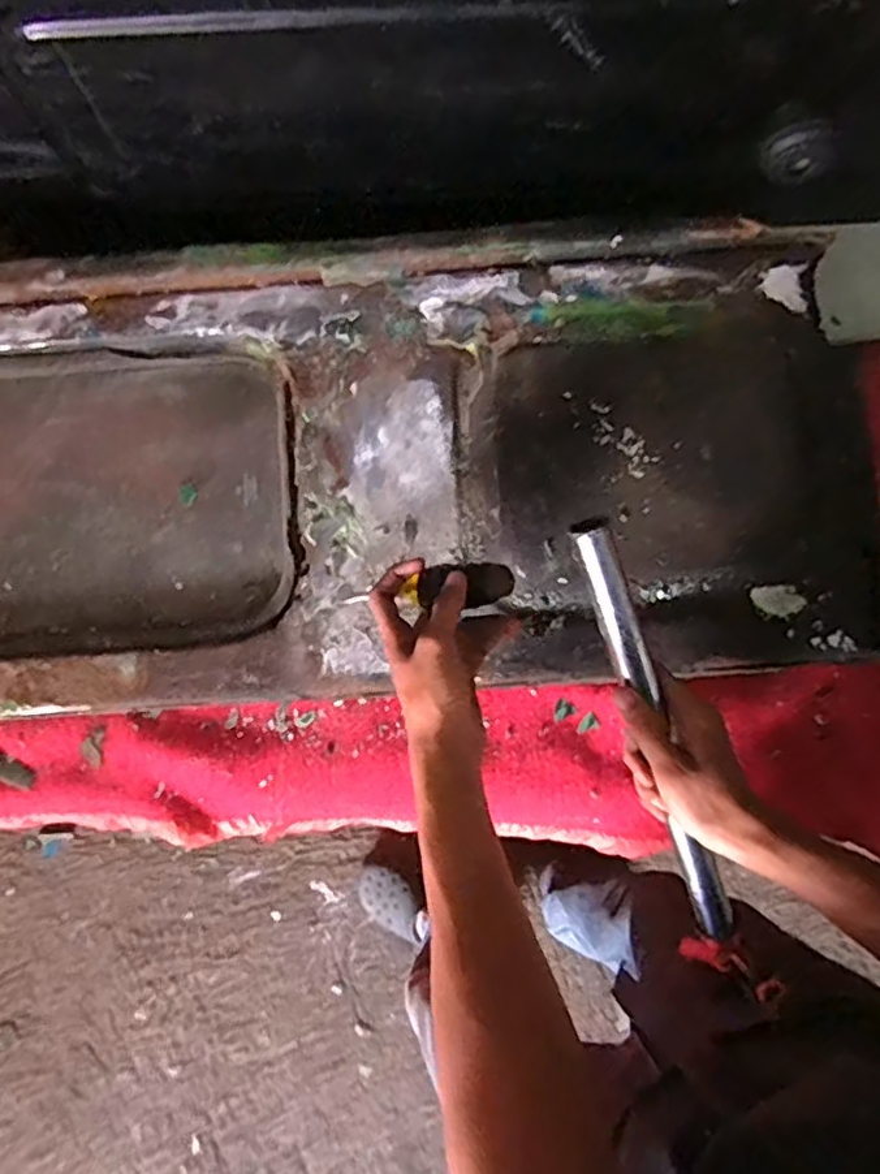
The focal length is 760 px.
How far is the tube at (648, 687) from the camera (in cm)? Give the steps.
Opposite edges: (585, 520), (722, 943)
Physical size across the view ≈ 30.4 cm
Size in pixels = sqrt((722 - 585)^2 + (943 - 520)^2) = 445 px
Distance from the camera = focal length * physical size / size in pixels = 760 * 30.4 / 445 = 51.9 cm
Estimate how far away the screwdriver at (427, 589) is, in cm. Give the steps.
Opposite edges: (350, 597), (508, 596)
Physical size across the view ≈ 11.7 cm
Size in pixels = sqrt((508 - 350)^2 + (597 - 596)^2) = 158 px
Distance from the camera = focal length * physical size / size in pixels = 760 * 11.7 / 158 = 56.3 cm
